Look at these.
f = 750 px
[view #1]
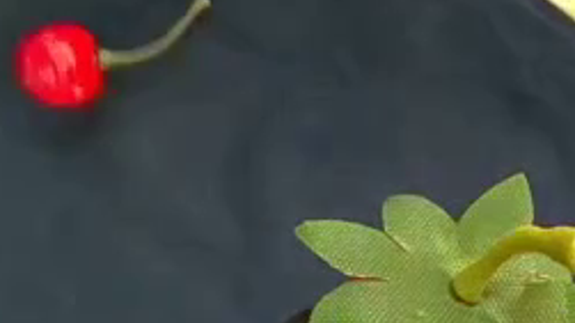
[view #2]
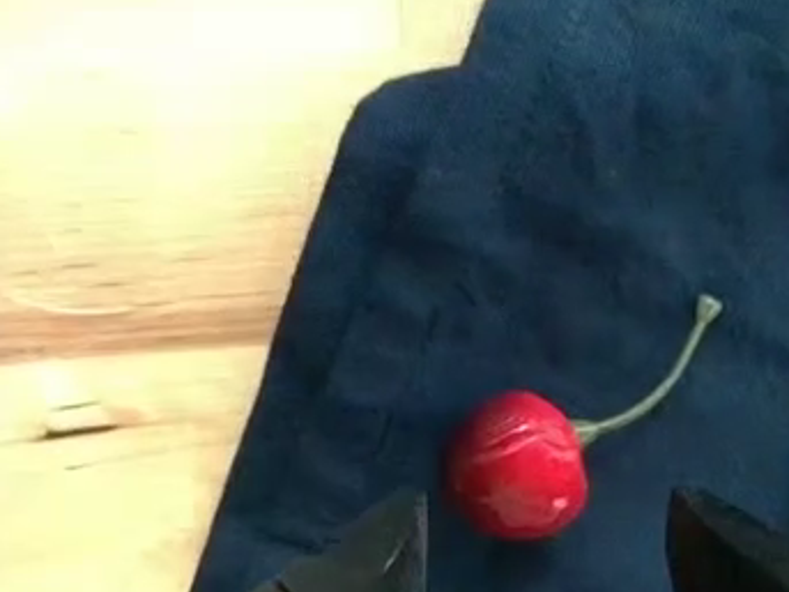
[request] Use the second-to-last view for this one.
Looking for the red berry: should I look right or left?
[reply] left
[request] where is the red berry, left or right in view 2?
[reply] right
